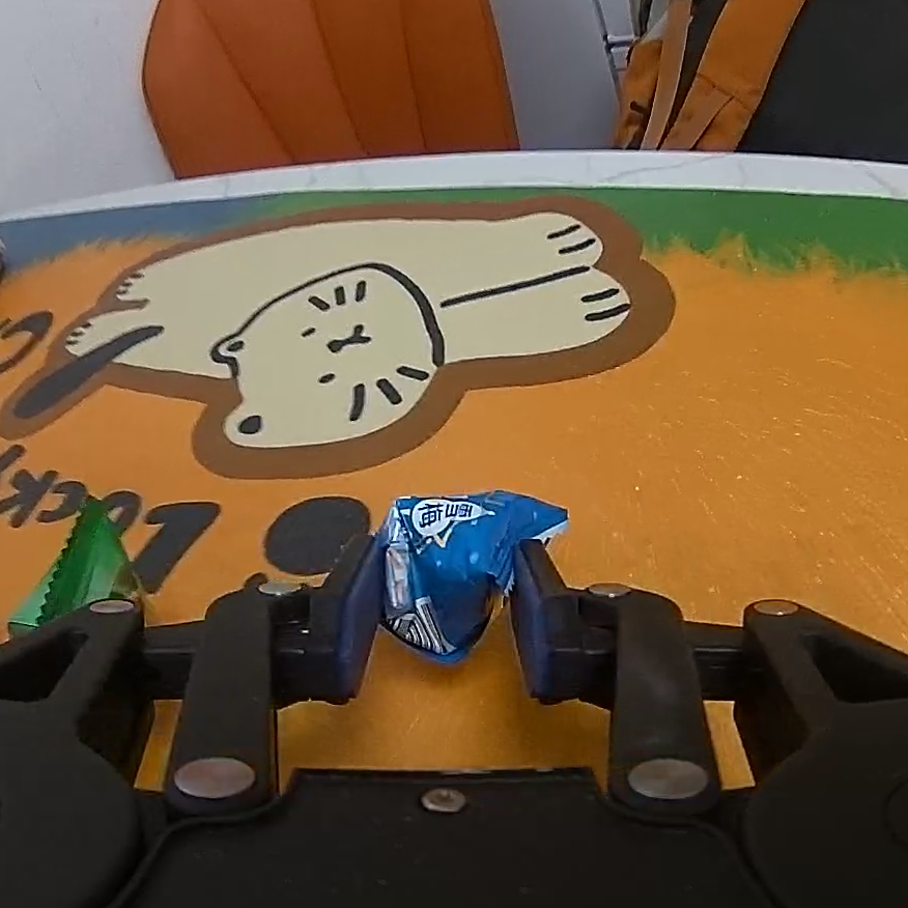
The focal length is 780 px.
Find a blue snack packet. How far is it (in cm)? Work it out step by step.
Pixel: (451, 568)
Endpoints: (389, 632), (498, 491)
Size in the image = √((498 − 389)² + (632 − 491)²) = 178 px
True size ≈ 3.3 cm
Distance from the camera = focal length × true size / size in the image = 780 × 3.3 / 178 = 14.5 cm
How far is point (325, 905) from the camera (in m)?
0.044
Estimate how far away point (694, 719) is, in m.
0.066
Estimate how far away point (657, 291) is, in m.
0.273
